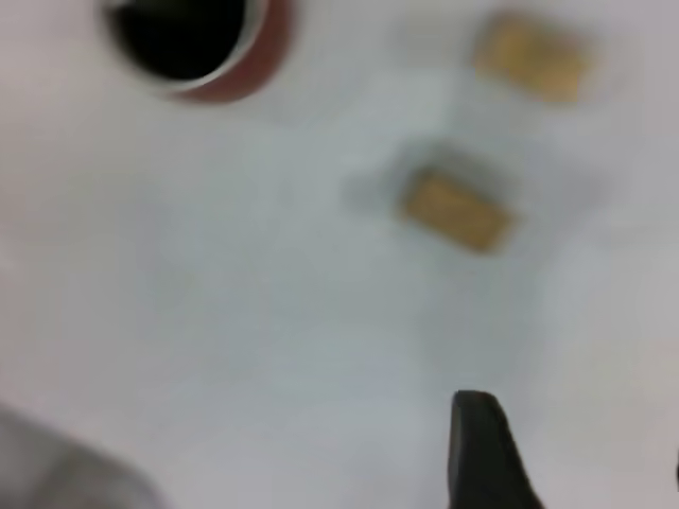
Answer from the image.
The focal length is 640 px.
closer one? the cup located at (239, 69) / the point at (61, 128) The cup located at (239, 69)
Is the point at (481, 316) more than 17 centimetres from where the picture was taken? Yep
What is the distance between the point at (148, 69) and the cup located at (239, 69), measured point to point? Round it. Write numbers in words. Four centimetres
